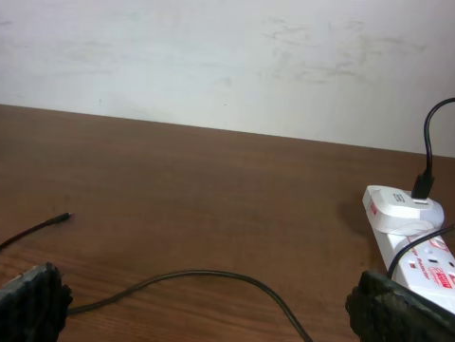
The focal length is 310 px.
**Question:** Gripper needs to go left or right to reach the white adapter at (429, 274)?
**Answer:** right

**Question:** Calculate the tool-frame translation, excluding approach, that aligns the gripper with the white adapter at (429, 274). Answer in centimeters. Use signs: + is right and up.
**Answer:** [20.4, -13.6]

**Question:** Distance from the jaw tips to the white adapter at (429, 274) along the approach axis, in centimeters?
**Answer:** 15.0

